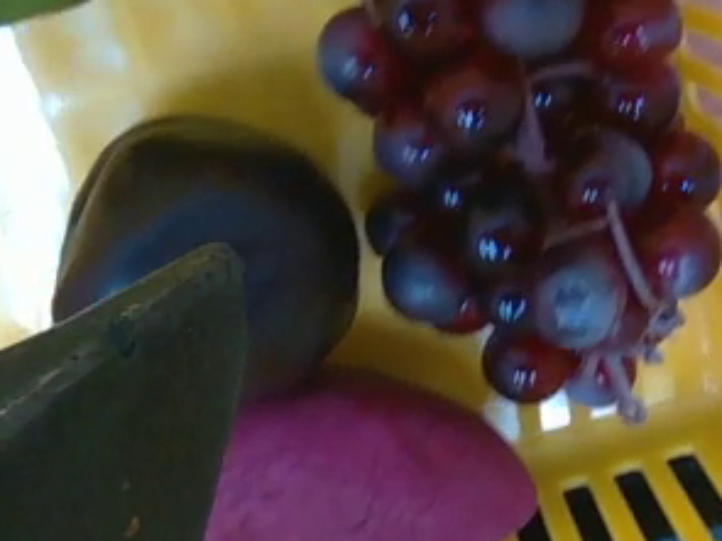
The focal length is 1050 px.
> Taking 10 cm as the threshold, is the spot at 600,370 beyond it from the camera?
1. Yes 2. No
1.
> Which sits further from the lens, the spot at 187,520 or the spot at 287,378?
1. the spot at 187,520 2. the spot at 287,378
2.
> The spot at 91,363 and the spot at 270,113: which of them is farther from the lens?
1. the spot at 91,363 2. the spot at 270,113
2.
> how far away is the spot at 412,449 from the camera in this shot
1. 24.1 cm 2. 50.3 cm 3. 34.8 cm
1.
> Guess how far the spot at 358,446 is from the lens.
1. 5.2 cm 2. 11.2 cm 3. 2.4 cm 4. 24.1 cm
4.
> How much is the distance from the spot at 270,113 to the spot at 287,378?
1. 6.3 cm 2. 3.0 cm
1.
